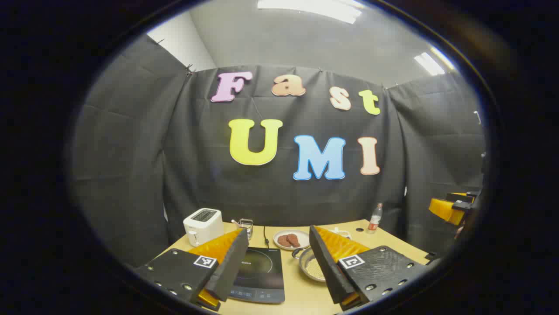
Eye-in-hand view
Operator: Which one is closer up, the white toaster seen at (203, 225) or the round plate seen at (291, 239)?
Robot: the white toaster
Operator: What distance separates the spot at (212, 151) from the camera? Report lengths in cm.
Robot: approximately 86.5cm
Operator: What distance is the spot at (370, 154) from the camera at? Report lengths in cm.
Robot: approximately 93.3cm
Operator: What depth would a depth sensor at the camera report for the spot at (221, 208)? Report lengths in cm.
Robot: approximately 85.3cm
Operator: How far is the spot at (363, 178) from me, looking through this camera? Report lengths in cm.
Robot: approximately 92.4cm
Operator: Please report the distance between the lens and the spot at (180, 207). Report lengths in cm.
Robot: approximately 80.8cm
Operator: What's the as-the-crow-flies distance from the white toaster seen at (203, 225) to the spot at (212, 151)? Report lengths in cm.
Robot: approximately 56.1cm
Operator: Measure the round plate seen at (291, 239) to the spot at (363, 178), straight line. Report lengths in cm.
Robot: approximately 72.3cm
